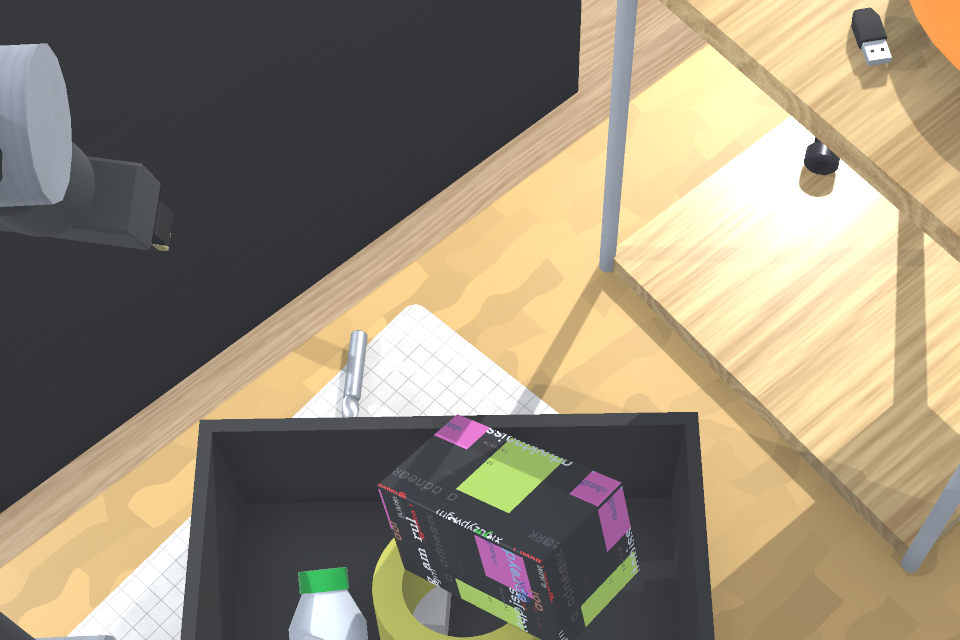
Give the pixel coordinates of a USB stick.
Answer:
(870, 36)

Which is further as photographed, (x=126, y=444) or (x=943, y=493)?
(x=126, y=444)

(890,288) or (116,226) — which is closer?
(116,226)

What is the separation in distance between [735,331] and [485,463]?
272mm

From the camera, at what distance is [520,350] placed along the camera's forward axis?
1113 millimetres

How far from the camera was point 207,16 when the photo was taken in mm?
1378

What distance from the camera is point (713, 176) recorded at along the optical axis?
1.154 m

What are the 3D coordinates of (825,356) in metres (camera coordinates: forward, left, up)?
(1.083, -0.235, -0.025)

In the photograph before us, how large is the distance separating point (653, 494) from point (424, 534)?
0.210 m

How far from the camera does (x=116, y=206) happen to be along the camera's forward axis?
85.8 centimetres

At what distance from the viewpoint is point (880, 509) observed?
1030 millimetres

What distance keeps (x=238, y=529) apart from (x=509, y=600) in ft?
0.791

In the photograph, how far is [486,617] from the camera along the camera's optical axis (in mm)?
1019

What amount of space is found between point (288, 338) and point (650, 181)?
733 mm

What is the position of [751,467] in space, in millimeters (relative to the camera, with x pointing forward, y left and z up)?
(1066, -182, -99)

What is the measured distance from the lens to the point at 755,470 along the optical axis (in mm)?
1065

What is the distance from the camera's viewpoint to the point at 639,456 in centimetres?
99.3

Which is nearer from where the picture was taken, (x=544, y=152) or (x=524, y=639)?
(x=524, y=639)
